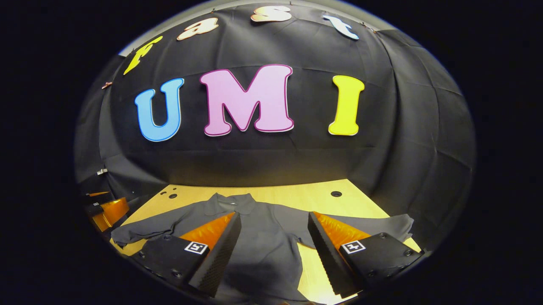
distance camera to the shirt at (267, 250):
11.5 inches.
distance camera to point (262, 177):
25.2 inches.
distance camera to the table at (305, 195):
23.4 inches.
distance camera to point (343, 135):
22.0 inches.
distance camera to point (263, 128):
20.3 inches.
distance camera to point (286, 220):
16.8 inches.
